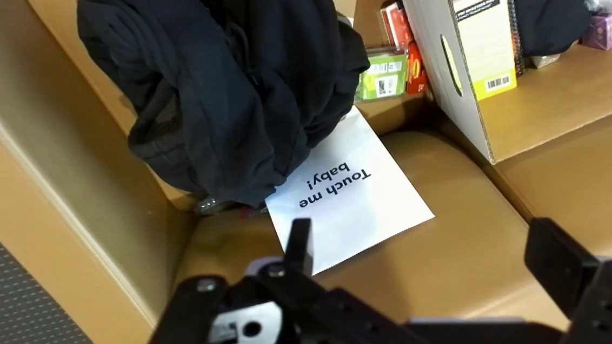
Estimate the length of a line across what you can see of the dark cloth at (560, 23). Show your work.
Physical span ≈ 12.8 cm
Endpoints: (518, 29), (589, 20)
Span in pixels = √((589 - 518)² + (29 - 20)²) = 72 px
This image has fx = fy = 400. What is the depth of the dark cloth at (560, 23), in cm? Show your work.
Distance from the camera = focal length · physical span / span in pixels = 400 · 12.8 / 72 = 71.1 cm
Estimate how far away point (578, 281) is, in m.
0.127
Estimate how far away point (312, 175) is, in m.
0.671
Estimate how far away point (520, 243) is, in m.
0.528
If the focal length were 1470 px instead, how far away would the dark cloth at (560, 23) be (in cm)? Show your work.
Distance from the camera = focal length · physical span / span in pixels = 1470 · 12.8 / 72 = 261.3 cm
